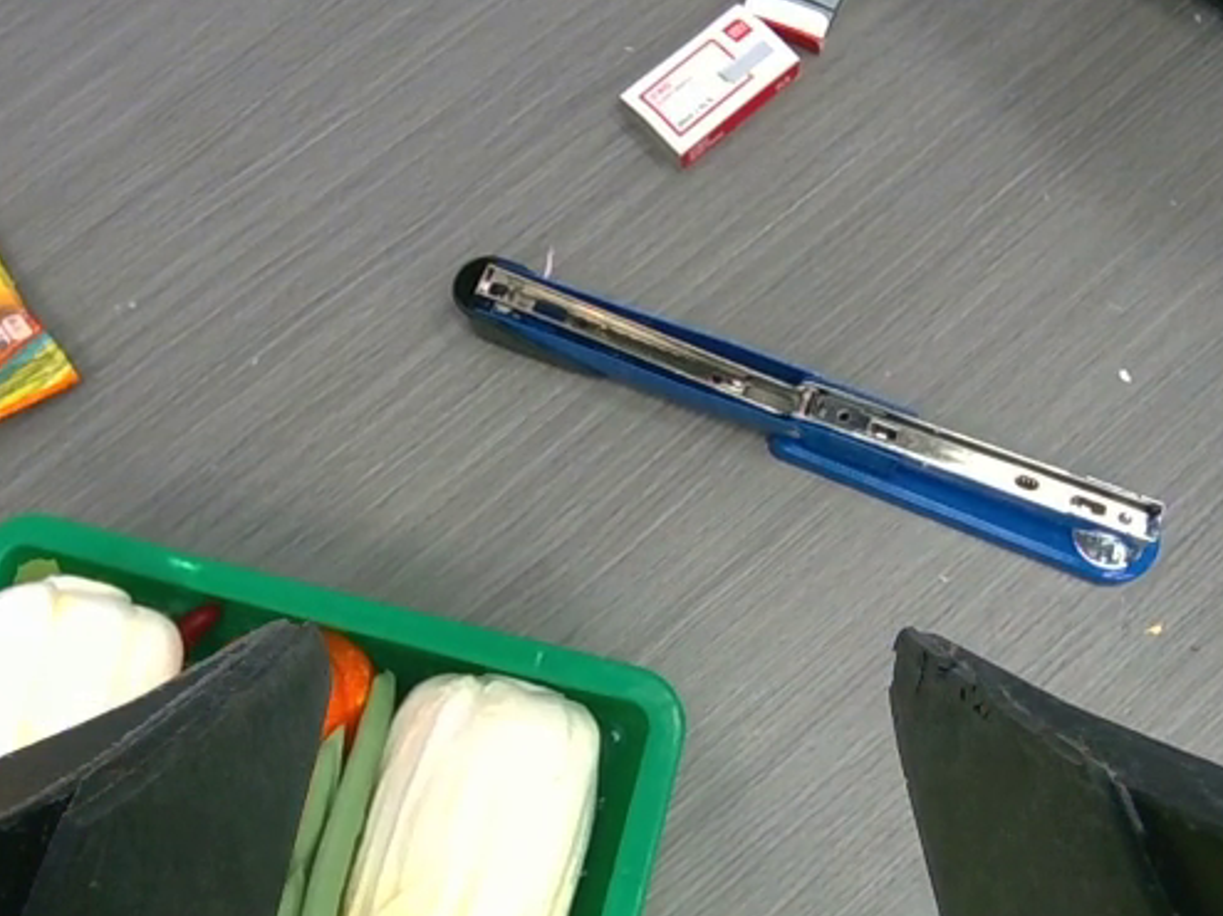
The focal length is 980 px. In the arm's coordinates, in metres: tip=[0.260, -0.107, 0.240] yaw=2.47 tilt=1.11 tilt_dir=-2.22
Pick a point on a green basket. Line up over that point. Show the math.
Green basket: pixel (635, 706)
Spot straight below the gripper: (635, 706)
Offset right in the image ≈ -0.001 m
Offset up in the image ≈ -0.001 m
Image right, in the arm's axes = (cos(yaw), sin(yaw)) = (cos(2.47), sin(2.47)) = (-0.783, 0.622)
Image up, in the arm's axes = (-sin(yaw), cos(yaw)) = (-0.622, -0.783)
Move = offset right × image right + offset up × image up = -0.001 × (-0.783, 0.622) + (-0.001) × (-0.622, -0.783) = (0.001, 0.000) m
New position = tip + move = (0.260, -0.107) + (0.001, 0.000) = (0.261, -0.107) m
Distance to move = √(0.001² + 0.000²) = 0.001 m
Already lined up (within 0.02 m)? 0.001 < 0.02, so yes
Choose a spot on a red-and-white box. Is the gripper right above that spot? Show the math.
Red-and-white box: pixel (706, 90)
Spot straight below the gripper: (635, 706)
Offset right in the image ≈ 0.031 m
Offset up in the image ≈ 0.257 m
Image right, in the arm's axes = (cos(yaw), sin(yaw)) = (cos(2.47), sin(2.47)) = (-0.783, 0.622)
Image up, in the arm's axes = (-sin(yaw), cos(yaw)) = (-0.622, -0.783)
Move = offset right × image right + offset up × image up = 0.031 × (-0.783, 0.622) + 0.257 × (-0.622, -0.783) = (-0.184, -0.182) m
New position = tip + move = (0.260, -0.107) + (-0.184, -0.182) = (0.076, -0.289) m
Distance to move = √((-0.184)² + (-0.182)²) = 0.259 m
Lined up (within 0.02 m)? 0.259 ≥ 0.02, so no
